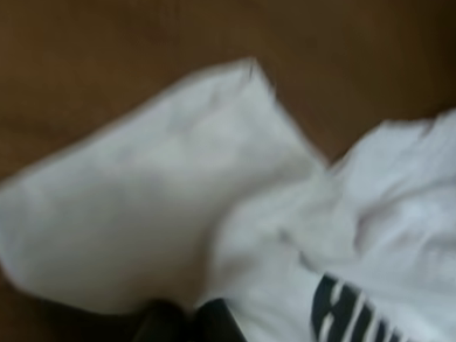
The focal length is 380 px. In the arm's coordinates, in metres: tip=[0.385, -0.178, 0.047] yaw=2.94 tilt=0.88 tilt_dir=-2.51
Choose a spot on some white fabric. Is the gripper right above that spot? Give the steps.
White fabric: pixel (191, 209)
Spot straight below the gripper: (82, 269)
Error right in the picture ~ 0.053 m
Error up in the picture ~ 0.024 m
Picture right, in the arm's axes = (cos(yaw), sin(yaw)) = (cos(2.94), sin(2.94)) = (-0.980, 0.200)
Picture up, in the arm's axes = (-sin(yaw), cos(yaw)) = (-0.200, -0.980)
Move = error right * picture right + error up * picture up = 0.053 * (-0.980, 0.200) + 0.024 * (-0.200, -0.980) = (-0.057, -0.013) m
Goal = tip + move = (0.385, -0.178) + (-0.057, -0.013) = (0.328, -0.191) m
Length of the move = sqrt((-0.057)**2 + (-0.013)**2) = 0.058 m
Lined up (within 0.02 m)? 0.058 >= 0.02, so no
